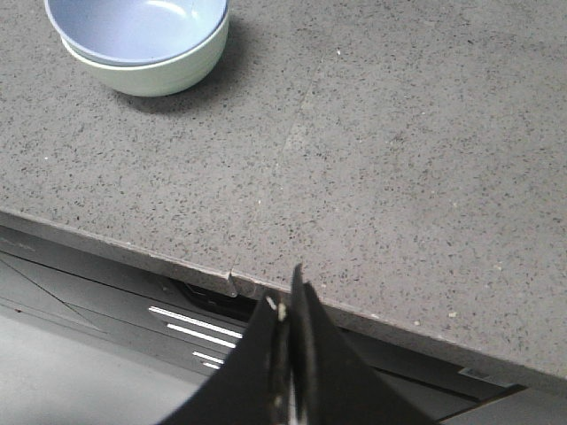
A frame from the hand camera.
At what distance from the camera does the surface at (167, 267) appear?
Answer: 0.298 m
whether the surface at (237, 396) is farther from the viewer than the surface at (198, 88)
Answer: Nope
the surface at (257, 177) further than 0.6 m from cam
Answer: Nope
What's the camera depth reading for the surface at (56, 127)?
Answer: 0.361 m
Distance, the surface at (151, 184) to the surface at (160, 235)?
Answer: 0.046 m
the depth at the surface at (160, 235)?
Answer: 0.301 m
